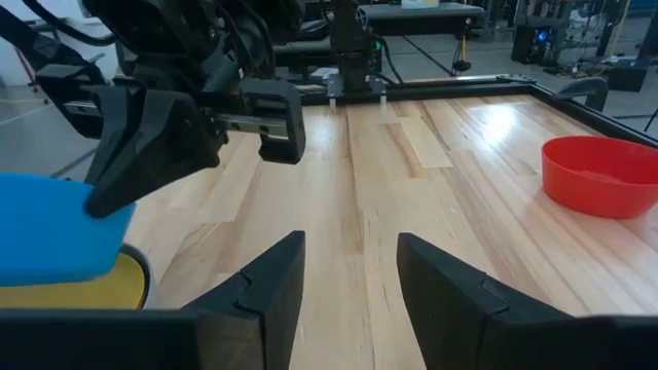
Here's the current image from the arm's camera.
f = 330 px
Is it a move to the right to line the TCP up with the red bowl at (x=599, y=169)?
yes
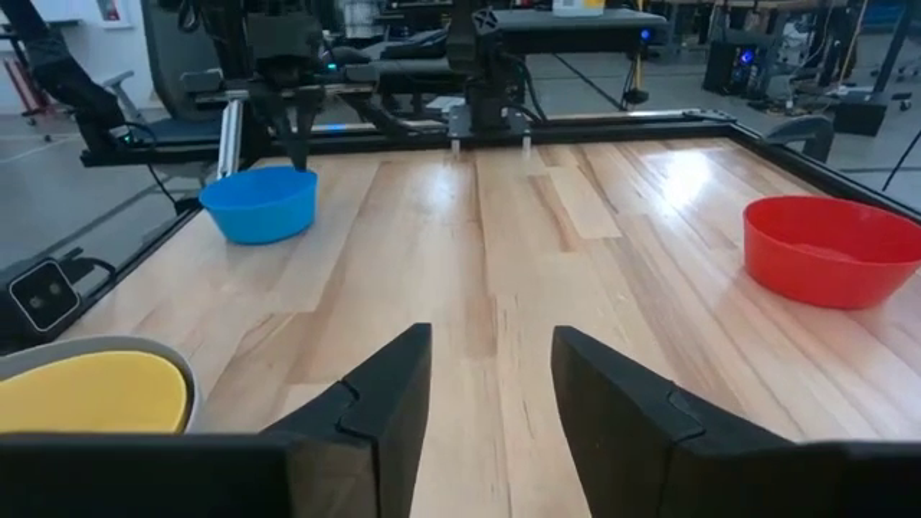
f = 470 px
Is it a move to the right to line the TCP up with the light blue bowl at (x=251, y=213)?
no
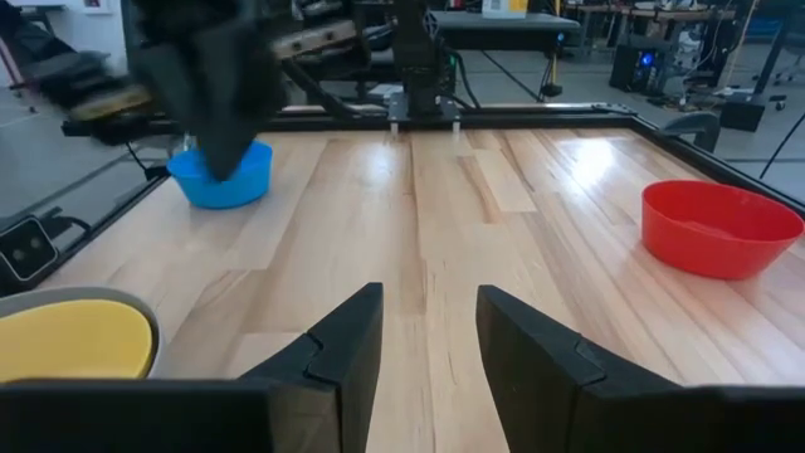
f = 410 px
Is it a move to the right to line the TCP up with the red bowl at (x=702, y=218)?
yes
